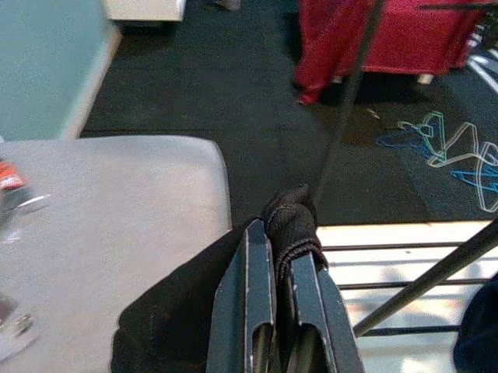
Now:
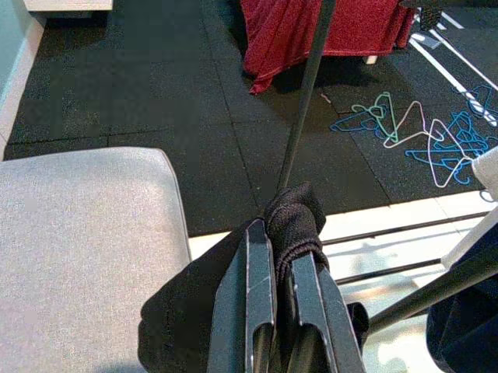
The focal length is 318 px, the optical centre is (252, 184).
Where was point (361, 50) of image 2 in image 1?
[414, 69]
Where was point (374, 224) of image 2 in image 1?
[411, 238]
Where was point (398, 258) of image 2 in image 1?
hidden
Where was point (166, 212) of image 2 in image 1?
[210, 194]
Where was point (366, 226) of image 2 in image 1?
[402, 239]
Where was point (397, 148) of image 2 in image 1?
[443, 168]
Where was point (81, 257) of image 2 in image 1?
[136, 221]
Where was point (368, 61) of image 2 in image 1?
[422, 80]
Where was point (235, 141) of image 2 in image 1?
[280, 146]
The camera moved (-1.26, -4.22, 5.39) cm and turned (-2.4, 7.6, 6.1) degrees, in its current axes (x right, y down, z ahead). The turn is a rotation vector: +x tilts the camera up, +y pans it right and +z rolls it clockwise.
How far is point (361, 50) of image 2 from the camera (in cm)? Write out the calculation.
In image 1: (414, 69)
Lens distortion: small
Corrected for the turn = (414, 69) rotated by (2.4, -7.6, -6.1) degrees = (353, 46)
Disparity in x = 353 - 361 = -8 px, too small to triangulate
Depth: about 123.4 cm
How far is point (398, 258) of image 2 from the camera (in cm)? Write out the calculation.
In image 1: hidden, so can't triangulate
Depth: about 96.8 cm
